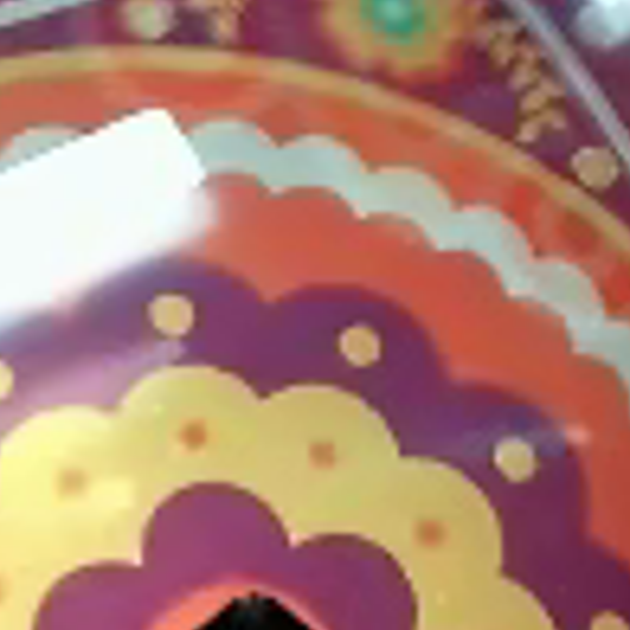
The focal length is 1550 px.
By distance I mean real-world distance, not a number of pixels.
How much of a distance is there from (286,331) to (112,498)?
0.293ft

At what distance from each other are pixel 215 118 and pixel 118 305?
0.280ft

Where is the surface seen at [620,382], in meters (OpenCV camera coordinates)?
(0.112, 0.025, 0.575)

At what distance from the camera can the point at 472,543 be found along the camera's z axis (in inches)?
20.91

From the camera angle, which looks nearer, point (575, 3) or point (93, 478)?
point (93, 478)

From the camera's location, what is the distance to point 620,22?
25.30 inches

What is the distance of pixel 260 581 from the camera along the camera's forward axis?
0.500 meters

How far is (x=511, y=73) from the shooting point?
2.022 ft

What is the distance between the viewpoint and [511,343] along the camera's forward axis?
568mm

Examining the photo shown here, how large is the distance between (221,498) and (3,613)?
83mm

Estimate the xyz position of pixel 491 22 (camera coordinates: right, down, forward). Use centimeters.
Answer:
(6.9, -11.5, 62.3)

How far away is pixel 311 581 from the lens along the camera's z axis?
50.7 cm

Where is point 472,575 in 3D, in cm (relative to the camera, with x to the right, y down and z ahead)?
(5.4, 8.9, 52.6)

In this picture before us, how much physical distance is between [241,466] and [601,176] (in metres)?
0.193

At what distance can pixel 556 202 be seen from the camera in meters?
0.598

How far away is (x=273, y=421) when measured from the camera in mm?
527

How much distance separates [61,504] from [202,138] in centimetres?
15.1

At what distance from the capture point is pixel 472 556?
52.9 centimetres

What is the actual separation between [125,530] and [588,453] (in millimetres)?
173
